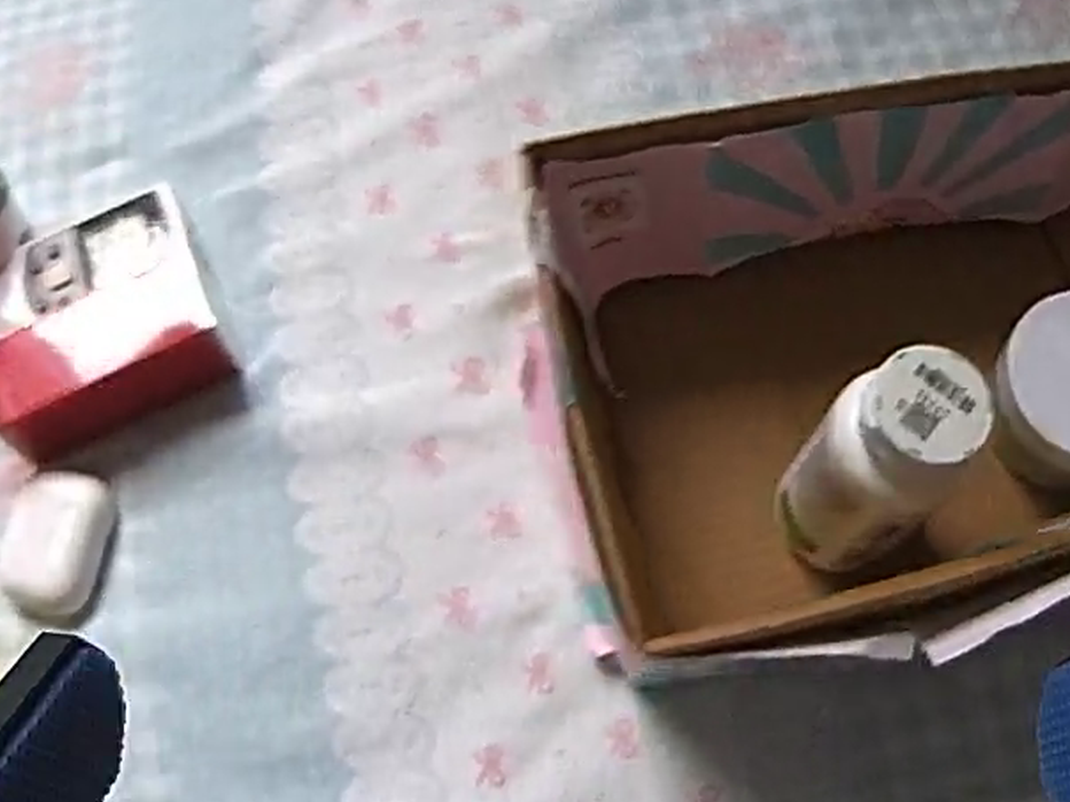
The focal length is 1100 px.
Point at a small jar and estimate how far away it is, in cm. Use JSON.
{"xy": [904, 432], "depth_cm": 30.7}
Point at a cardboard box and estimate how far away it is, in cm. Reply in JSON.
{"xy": [727, 257], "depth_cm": 43.5}
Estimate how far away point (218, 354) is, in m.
0.424
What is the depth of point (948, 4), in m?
0.515
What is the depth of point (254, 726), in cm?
37.6
